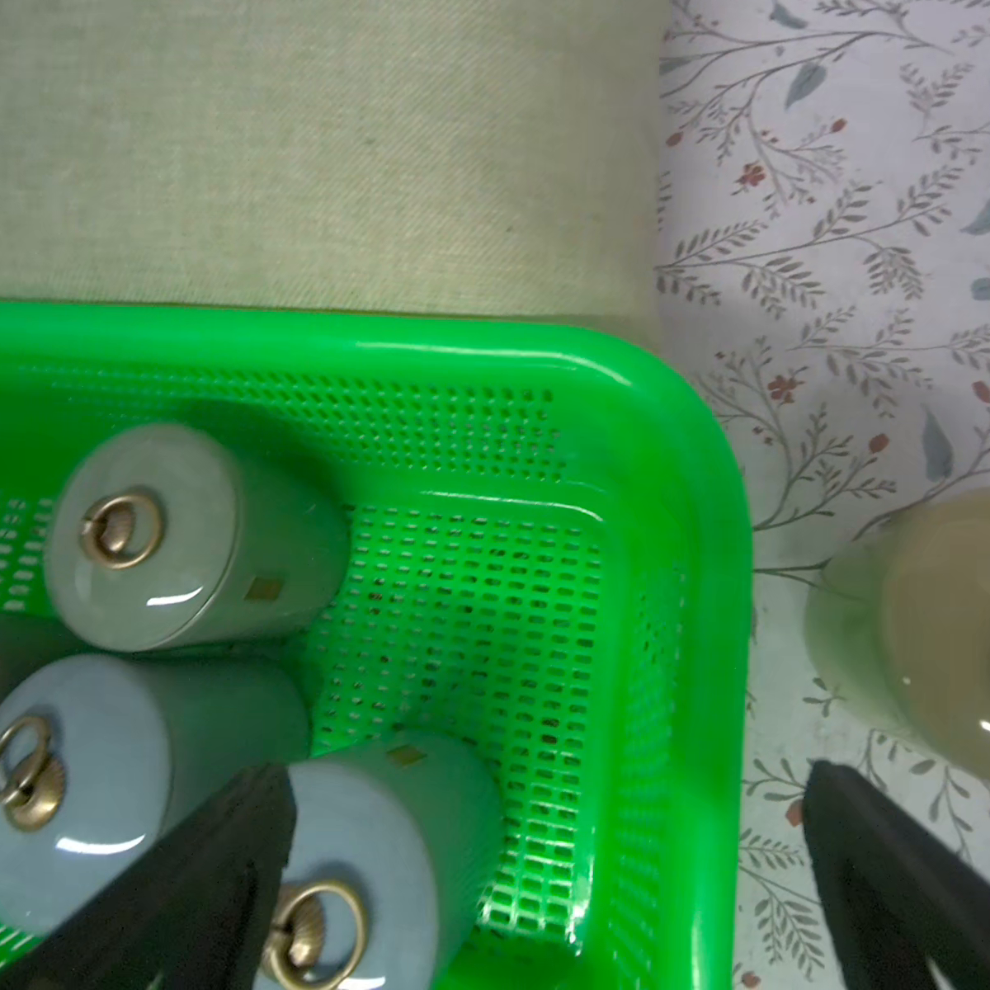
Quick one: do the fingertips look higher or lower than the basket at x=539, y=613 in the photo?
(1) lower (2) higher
1

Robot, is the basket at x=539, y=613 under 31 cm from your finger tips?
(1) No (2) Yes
2

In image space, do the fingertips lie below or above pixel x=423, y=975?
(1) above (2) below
1

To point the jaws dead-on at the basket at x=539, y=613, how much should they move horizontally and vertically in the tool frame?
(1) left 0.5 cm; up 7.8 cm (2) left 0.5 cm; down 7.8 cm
2

